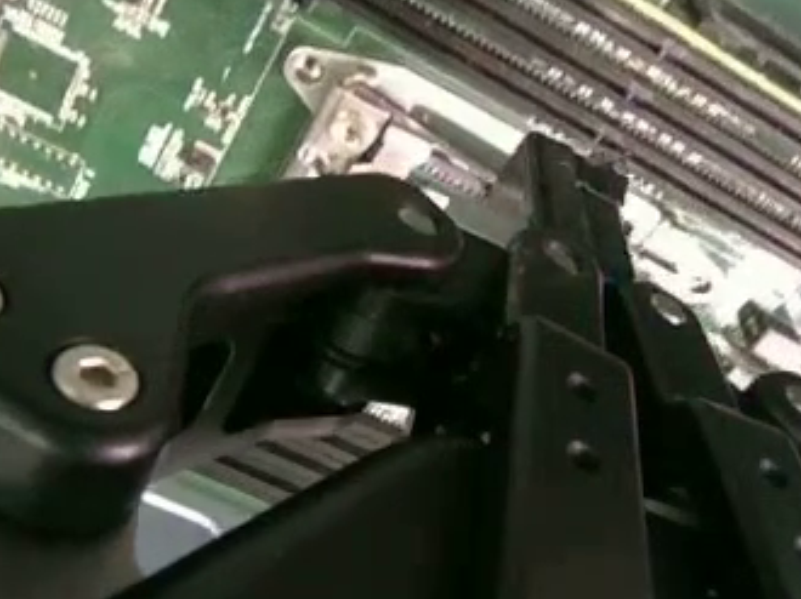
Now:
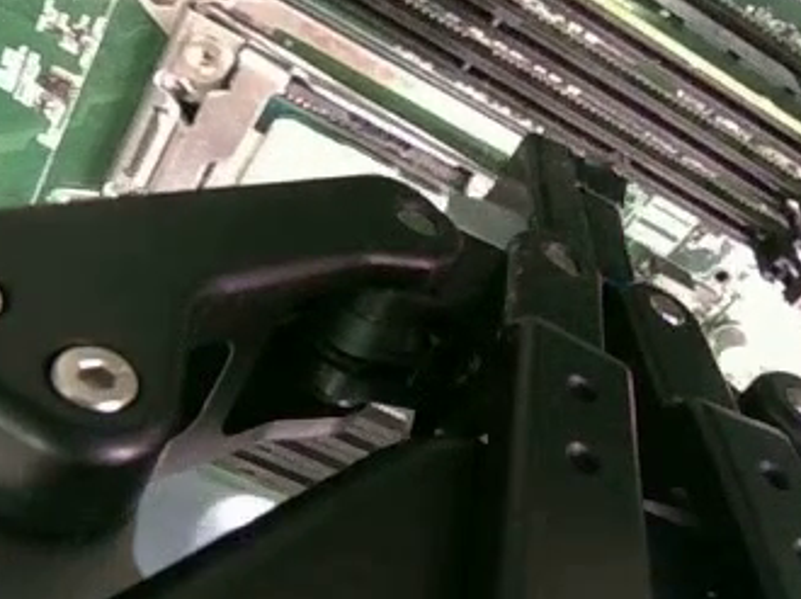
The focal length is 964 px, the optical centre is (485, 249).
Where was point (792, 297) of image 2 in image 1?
out of view
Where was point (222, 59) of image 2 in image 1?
[366, 134]
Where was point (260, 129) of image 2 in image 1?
hidden
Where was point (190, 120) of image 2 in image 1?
hidden
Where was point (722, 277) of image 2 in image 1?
out of view
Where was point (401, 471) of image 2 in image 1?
on the gripper
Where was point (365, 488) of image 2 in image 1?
on the gripper
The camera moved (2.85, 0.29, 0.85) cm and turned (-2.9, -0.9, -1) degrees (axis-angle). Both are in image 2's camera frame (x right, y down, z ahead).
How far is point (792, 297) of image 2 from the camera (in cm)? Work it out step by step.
In image 1: out of view, so can't triangulate
Estimated depth ≈ 18.6 cm
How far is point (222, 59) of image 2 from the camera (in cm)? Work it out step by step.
In image 1: (366, 134)
Lens distortion: small
Corrected for the turn = (366, 134) rotated by (2.9, 0.9, 1) degrees = (383, 82)
Disparity in x = 383 − 222 = 161 px
Pixels from centre = 383 − 485 = -102 px
Depth = (focal length × move right − pixels from centre × move ahead) / disparity = (964 × 2.85 − (-102) × 0.85) / 161 = (2747.4 − (-86.7)) / 161 = 2834.1 / 161 = 17.6 cm
